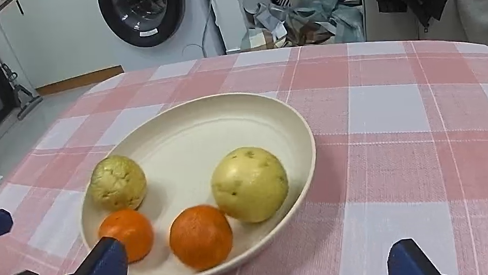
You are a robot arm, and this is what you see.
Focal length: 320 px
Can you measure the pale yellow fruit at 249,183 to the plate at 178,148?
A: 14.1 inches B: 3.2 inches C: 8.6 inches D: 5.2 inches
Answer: D: 5.2 inches
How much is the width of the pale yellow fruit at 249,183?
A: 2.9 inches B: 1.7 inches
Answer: B: 1.7 inches
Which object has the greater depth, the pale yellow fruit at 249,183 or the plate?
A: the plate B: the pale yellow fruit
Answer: A: the plate
